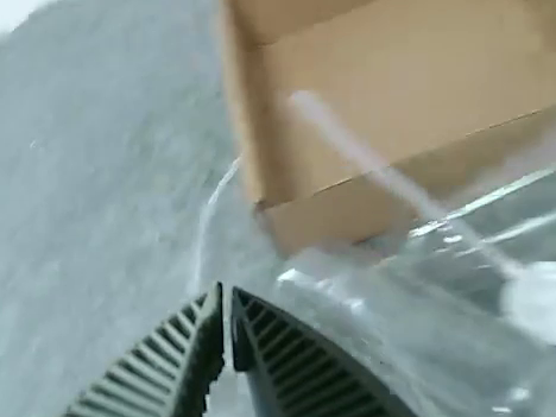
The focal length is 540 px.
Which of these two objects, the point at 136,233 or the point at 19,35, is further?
the point at 19,35

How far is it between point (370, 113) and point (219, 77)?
0.087 m

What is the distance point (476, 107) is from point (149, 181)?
165 millimetres

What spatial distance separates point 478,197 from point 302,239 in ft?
0.245

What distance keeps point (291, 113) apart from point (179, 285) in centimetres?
10.7

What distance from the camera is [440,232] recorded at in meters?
0.221

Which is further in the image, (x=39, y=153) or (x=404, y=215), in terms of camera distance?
(x=39, y=153)

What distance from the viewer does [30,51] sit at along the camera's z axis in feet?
1.186

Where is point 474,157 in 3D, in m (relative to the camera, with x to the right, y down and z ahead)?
(0.081, -0.021, 0.221)

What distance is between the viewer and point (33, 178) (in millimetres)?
310

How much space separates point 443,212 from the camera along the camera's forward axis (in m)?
0.224

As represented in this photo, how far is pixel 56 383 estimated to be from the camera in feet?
0.817

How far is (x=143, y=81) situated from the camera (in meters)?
0.313

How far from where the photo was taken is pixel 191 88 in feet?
0.979

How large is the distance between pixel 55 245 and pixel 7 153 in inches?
3.26

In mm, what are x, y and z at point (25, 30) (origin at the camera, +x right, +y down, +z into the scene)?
(-176, -124, 375)

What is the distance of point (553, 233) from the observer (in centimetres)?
20.6

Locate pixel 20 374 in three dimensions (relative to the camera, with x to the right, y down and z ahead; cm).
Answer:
(-12.4, 8.0, 25.8)

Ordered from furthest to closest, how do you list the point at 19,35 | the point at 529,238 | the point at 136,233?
the point at 19,35, the point at 136,233, the point at 529,238

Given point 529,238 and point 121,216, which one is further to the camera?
point 121,216

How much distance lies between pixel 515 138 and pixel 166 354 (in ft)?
0.580

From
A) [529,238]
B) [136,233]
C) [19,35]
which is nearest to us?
[529,238]

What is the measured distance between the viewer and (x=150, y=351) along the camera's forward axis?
0.101 meters
